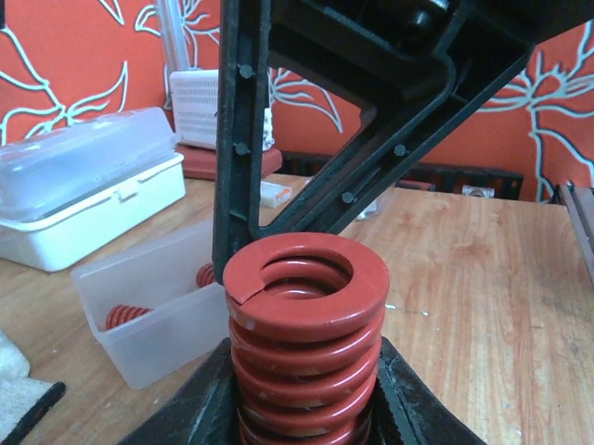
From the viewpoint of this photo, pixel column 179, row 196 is 24 in away.
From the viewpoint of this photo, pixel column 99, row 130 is 19 in away.
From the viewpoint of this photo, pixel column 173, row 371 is 12 in away.
